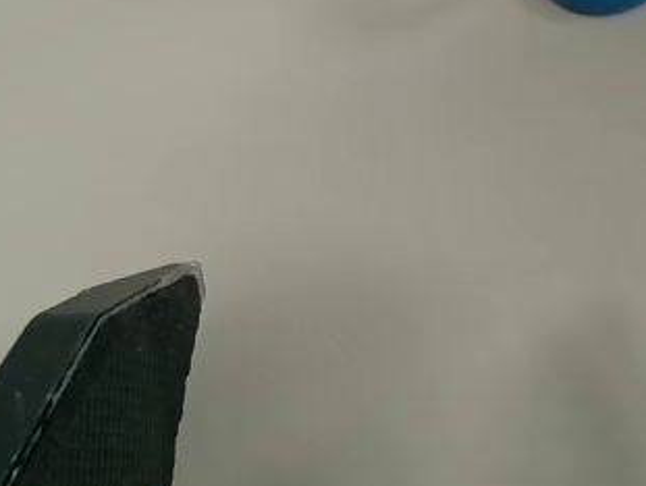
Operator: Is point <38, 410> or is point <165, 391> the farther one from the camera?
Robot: Point <165, 391>.
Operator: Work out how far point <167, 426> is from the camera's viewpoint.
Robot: Approximately 3.6 in.
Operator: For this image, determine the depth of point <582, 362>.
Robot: Approximately 5.8 in.
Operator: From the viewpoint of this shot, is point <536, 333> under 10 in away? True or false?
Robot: True.
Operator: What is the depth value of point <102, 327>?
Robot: Approximately 3.0 in.
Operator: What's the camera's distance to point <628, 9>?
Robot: Approximately 8.2 in.
